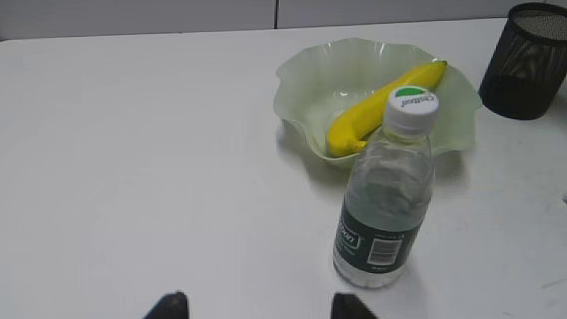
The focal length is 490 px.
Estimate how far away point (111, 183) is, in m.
0.48
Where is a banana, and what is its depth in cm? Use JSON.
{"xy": [348, 130], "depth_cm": 47.7}
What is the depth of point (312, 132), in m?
0.53
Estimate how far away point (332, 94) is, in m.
0.57
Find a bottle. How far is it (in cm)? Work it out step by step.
Position in the image: (388, 195)
Endpoints: (351, 174), (429, 200)
Span in the image = √((429 - 351)² + (200 - 174)²) = 82 px
Physical span ≈ 5.5 cm
Depth = focal length × physical span / span in the image = 490 × 5.5 / 82 = 32.9 cm
